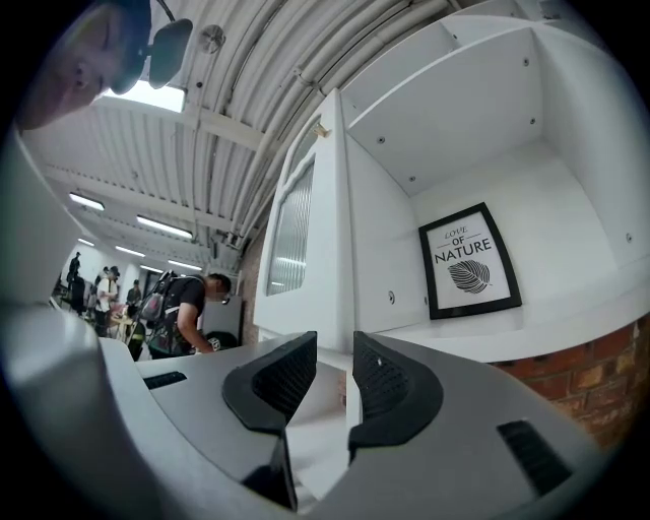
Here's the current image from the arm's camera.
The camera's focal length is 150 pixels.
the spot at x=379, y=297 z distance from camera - 14.7 cm
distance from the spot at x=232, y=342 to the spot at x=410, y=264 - 235.4 cm
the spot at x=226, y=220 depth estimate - 259.0 cm
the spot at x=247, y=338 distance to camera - 162.6 cm
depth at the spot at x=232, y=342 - 170.4 cm
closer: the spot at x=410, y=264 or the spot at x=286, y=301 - the spot at x=286, y=301
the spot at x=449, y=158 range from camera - 23.6 cm
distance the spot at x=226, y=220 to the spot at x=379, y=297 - 326.8 cm
